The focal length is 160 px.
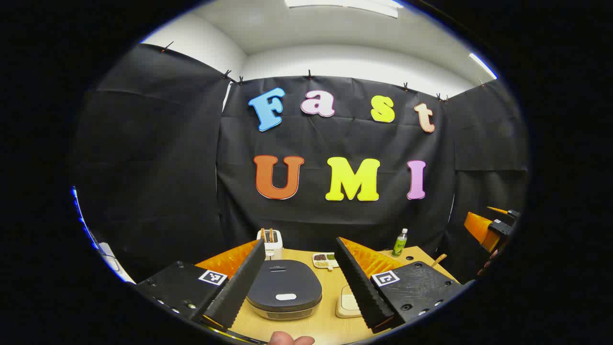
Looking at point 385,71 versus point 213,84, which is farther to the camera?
point 385,71

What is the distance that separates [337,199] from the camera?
34.31 inches

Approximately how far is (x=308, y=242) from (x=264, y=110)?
1.006 m

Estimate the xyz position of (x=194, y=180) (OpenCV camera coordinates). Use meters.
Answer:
(-0.641, 0.045, 0.714)

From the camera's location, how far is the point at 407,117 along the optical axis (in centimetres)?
82.4

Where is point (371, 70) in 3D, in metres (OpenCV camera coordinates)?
(0.575, -1.025, 0.941)

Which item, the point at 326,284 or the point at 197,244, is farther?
the point at 197,244

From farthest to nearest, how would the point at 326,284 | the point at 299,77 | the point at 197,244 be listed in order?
the point at 299,77 > the point at 197,244 > the point at 326,284

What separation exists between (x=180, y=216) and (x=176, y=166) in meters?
0.307

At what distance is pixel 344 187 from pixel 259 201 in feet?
1.694

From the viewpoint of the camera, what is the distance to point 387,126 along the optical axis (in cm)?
85.1

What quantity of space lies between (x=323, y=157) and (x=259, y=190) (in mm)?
444

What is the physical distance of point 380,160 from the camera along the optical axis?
0.855 metres

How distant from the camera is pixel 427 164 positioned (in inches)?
30.23

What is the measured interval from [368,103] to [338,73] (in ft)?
1.353

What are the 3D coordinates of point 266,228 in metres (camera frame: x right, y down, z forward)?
(-0.242, 0.380, 0.868)

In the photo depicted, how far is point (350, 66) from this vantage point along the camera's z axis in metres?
0.948

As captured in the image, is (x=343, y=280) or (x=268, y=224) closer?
(x=343, y=280)

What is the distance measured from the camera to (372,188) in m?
0.845

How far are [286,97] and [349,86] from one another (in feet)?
1.505

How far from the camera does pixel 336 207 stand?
2.843 ft

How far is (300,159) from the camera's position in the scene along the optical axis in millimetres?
903

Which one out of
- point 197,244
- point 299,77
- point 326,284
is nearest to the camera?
point 326,284
